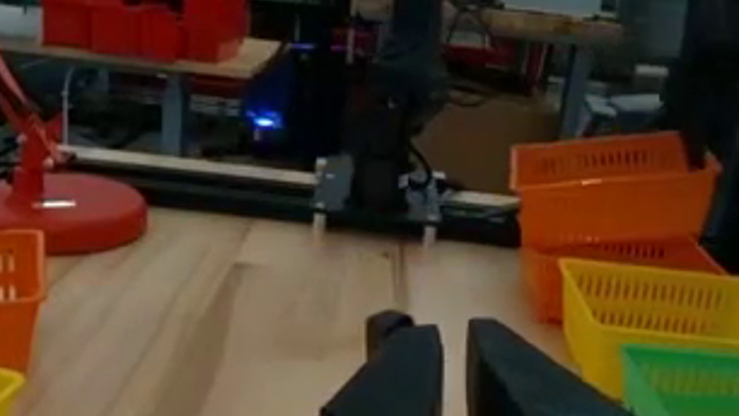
Based on this photo, what's the distance between the point at (643,3) and the point at (276,105) (cm)? A rough figure will do. Spell it out.

one hundred fifty-five centimetres

the point at (228,182) or the point at (194,313) nearer to camera

the point at (194,313)

Measured from the camera, is the point at (276,105) farther than the point at (479,344)? Answer yes or no.

yes

What's the range from the camera to the point at (646,185) (cm)? A rough figure will do. Spell it out.

sixty-four centimetres

i need the depth for the point at (643,3)
(in cm) A rough figure will do. Spell it out.

three hundred seventeen centimetres

Distance from the point at (228,182) to the point at (646,185) (cm)? A rough figure will do. Spell it out.

forty-two centimetres

depth from camera for the point at (419,39)
(in cm) A rough figure will do. Spell it out.

seventy-two centimetres

